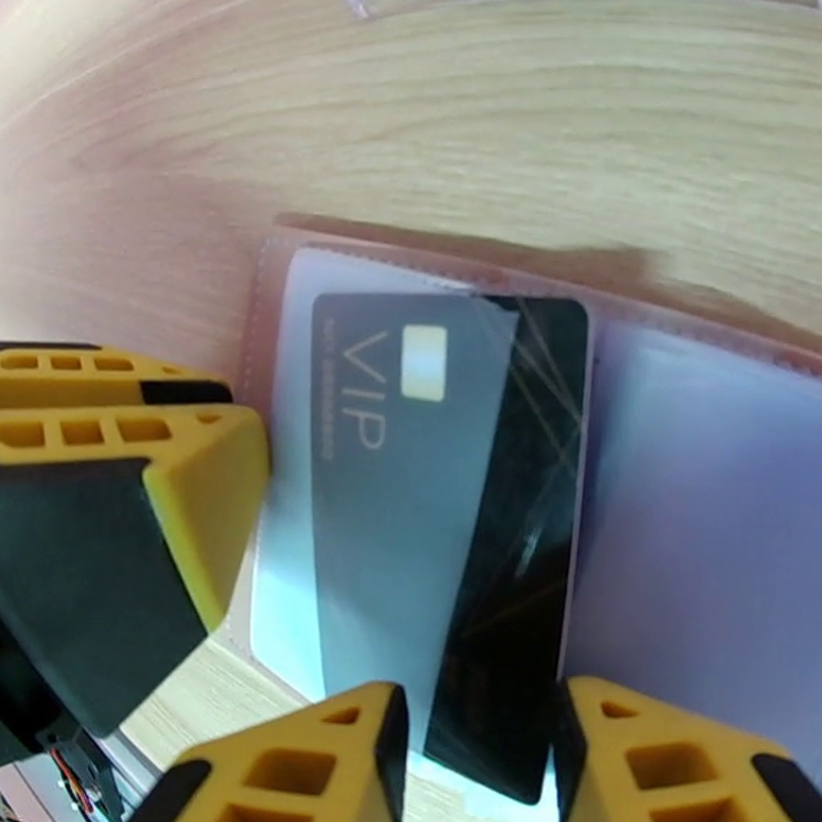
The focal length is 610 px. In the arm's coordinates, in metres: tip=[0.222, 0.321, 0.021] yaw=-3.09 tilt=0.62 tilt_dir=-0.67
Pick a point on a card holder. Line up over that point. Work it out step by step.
Card holder: at (803, 570)
Spot straight below the gripper: (501, 689)
Offset right in the image ≈ 0.046 m
Offset up in the image ≈ 0.025 m
Image right, in the arm's axes = (cos(yaw), sin(yaw)) = (cos(-3.09), sin(-3.09)) = (-0.999, -0.052)
Image up, in the arm's axes = (-sin(yaw), cos(yaw)) = (0.052, -0.999)
Move = offset right × image right + offset up × image up = 0.046 × (-0.999, -0.052) + 0.025 × (0.052, -0.999) = (-0.045, -0.027) m
New position = tip + move = (0.222, 0.321) + (-0.045, -0.027) = (0.177, 0.294) m
Distance to move = √((-0.045)² + (-0.027)²) = 0.052 m
Lined up to begin with (within 0.02 m)? 0.052 ≥ 0.02, so no
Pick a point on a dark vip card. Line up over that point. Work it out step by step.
Dark vip card: at (446, 397)
Spot straight below the gripper: (501, 689)
Offset right in the image ≈ -0.010 m
Offset up in the image ≈ 0.050 m
Image right, in the arm's axes = (cos(yaw), sin(yaw)) = (cos(-3.09), sin(-3.09)) = (-0.999, -0.052)
Image up, in the arm's axes = (-sin(yaw), cos(yaw)) = (0.052, -0.999)
Move = offset right × image right + offset up × image up = -0.010 × (-0.999, -0.052) + 0.050 × (0.052, -0.999) = (0.013, -0.049) m
New position = tip + move = (0.222, 0.321) + (0.013, -0.049) = (0.235, 0.272) m
Distance to move = √(0.013² + (-0.049)²) = 0.051 m
Lined up to begin with (within 0.02 m)? 0.051 ≥ 0.02, so no
